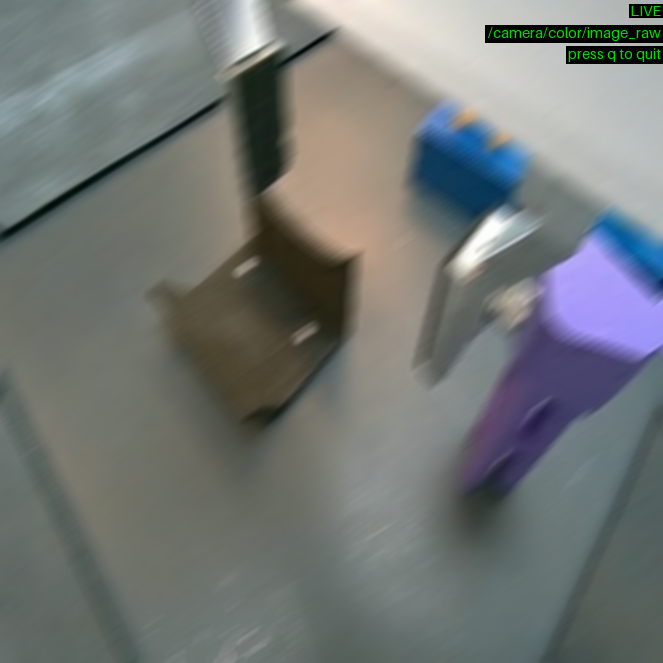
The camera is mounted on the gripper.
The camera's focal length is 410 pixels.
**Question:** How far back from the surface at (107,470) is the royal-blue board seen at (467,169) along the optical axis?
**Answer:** Around 3.5 in.

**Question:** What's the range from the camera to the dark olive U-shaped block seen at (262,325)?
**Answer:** Around 13.4 in.

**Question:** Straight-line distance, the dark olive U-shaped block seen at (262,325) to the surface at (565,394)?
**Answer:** Around 8.9 in.

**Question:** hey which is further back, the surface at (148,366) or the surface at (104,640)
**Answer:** The surface at (148,366).

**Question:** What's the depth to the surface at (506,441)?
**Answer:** Around 9.3 in.

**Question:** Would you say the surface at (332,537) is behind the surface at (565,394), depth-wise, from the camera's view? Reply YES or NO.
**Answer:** YES.

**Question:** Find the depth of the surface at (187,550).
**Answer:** Around 10.6 in.

